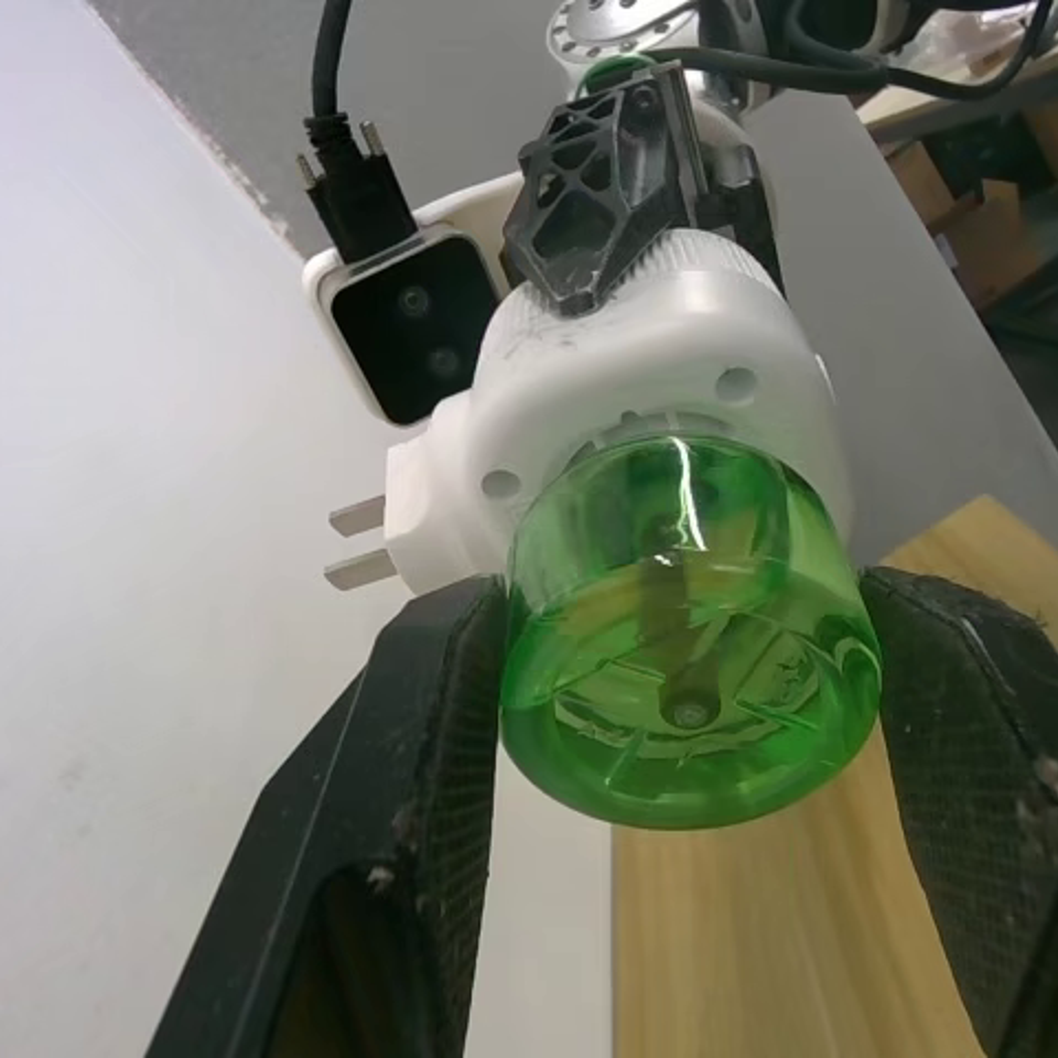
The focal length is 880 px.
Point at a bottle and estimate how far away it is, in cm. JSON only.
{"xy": [688, 651], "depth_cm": 9.0}
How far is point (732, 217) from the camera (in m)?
0.163
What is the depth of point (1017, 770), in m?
0.065
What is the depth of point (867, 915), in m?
0.354
